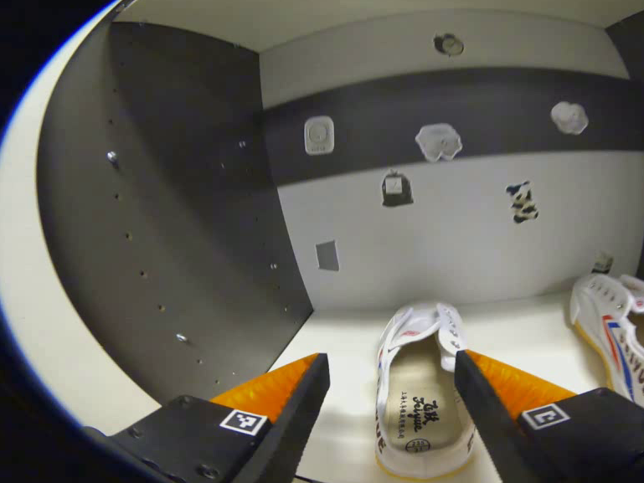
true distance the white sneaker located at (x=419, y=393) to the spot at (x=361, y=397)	53 millimetres
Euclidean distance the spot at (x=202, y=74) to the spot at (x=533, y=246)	411 millimetres
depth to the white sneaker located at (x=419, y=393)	188 millimetres
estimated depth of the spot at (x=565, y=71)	137 millimetres
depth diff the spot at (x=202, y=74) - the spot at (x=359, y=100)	-53 millimetres
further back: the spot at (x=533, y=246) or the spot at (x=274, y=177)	The spot at (x=274, y=177)
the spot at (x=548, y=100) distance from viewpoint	165 millimetres
